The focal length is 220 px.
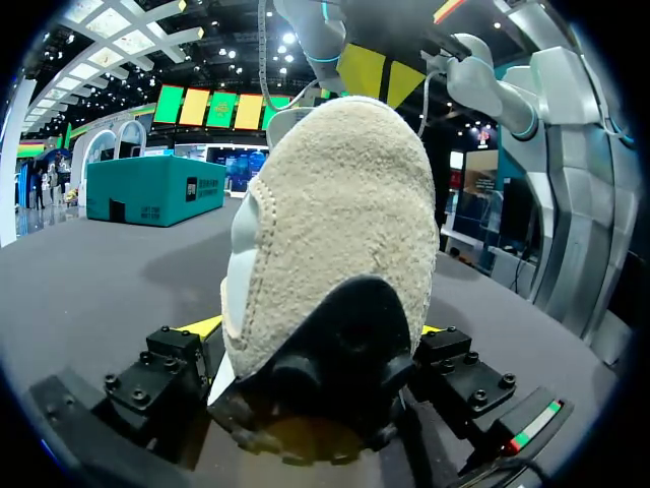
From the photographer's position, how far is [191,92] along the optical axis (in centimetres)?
421.6

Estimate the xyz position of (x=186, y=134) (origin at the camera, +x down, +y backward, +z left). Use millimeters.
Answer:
(-3026, -4704, 3672)

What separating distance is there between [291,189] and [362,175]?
0.020m

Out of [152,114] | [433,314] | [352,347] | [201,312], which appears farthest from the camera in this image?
[152,114]

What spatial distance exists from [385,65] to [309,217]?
3.37 inches

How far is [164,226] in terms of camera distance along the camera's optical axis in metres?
0.342

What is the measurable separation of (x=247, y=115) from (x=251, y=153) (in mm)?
1149

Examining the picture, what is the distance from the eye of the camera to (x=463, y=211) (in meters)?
4.221

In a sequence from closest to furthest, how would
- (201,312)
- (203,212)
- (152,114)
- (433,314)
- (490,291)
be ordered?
(201,312)
(433,314)
(490,291)
(203,212)
(152,114)

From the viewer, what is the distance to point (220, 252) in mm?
271

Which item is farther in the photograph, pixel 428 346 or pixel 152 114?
pixel 152 114

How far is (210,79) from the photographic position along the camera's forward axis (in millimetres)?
4285

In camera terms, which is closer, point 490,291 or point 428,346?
point 428,346

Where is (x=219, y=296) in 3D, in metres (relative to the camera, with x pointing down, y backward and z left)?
(0.047, -0.169, 0.083)

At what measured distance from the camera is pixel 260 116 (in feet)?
17.144

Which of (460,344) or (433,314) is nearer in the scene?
(460,344)

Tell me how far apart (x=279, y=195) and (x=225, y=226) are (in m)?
0.408

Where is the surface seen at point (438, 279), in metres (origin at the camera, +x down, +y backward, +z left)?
(0.054, -0.276, -0.178)

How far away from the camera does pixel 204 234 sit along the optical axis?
34.5cm

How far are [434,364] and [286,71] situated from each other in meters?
7.263

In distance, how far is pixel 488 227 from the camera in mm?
1963

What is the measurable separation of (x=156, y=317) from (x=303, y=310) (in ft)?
0.446

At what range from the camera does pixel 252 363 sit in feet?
0.172
